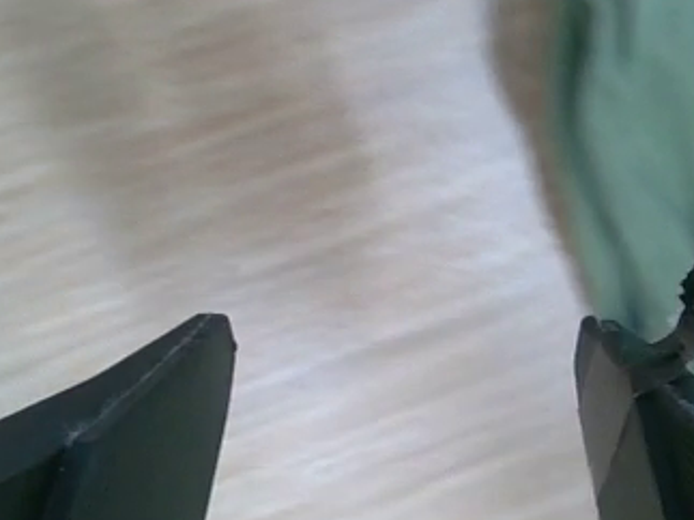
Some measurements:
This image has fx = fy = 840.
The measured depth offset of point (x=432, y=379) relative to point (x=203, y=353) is 0.124 m.
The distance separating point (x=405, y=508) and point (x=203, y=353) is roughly 0.155 m.
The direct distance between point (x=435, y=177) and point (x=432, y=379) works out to 0.062 m.
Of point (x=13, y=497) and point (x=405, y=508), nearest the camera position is point (x=13, y=497).
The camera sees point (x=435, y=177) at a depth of 0.235 m.
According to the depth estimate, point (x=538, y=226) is 0.243 m from the camera.
